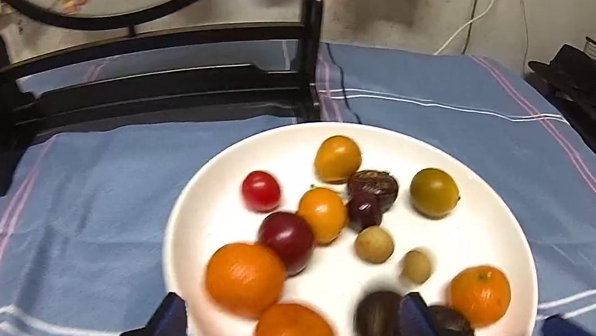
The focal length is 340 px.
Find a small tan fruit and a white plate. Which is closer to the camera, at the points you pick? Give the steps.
Small tan fruit: at (416, 267), depth: about 20.8 cm
White plate: at (492, 201), depth: about 24.9 cm
Comparison: 20.8 < 24.9
Closer: small tan fruit
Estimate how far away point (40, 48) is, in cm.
79.6
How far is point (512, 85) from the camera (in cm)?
49.3
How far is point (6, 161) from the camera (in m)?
0.270
